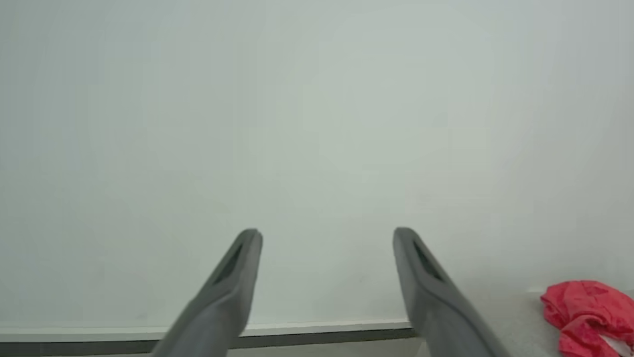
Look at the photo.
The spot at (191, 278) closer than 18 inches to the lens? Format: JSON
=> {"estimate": false}
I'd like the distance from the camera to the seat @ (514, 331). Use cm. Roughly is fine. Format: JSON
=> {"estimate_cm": 50}
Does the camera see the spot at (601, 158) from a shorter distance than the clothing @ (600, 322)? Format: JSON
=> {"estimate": false}
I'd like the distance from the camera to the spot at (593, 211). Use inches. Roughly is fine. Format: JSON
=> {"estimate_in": 37}
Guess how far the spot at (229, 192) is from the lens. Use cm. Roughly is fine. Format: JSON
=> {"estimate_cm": 60}
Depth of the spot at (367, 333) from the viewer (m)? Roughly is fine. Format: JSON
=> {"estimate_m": 0.84}
